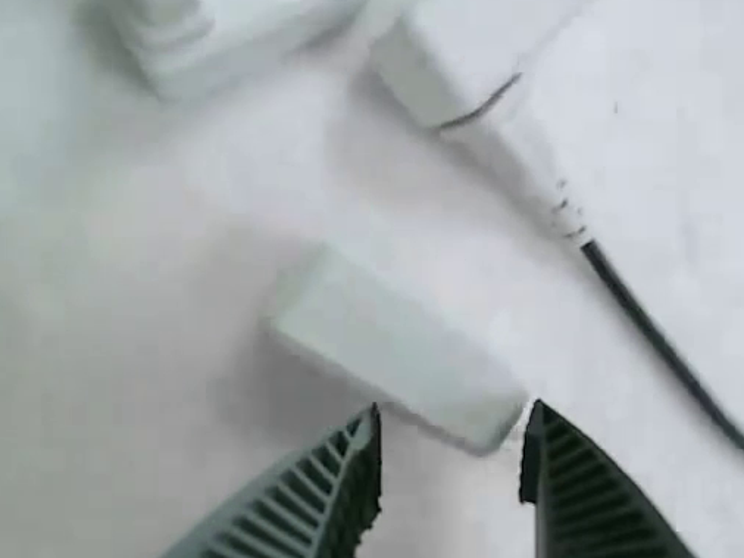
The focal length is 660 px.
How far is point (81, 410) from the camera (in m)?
0.132
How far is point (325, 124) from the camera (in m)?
0.138
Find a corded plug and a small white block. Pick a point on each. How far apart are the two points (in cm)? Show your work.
Corded plug: pixel (462, 58), depth ~ 11.8 cm
Small white block: pixel (390, 340), depth ~ 13.5 cm
Gap across the image ~ 5.3 cm
Depth gap = 13.5 - 11.8 = 1.7 cm
Straight-line distance = sqrt(gap across the image**2 + depth gap**2) = sqrt(5.3**2 + 1.7**2) = 5.6 cm
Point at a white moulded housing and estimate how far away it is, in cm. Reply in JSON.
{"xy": [213, 15], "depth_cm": 11.1}
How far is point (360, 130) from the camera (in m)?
0.139
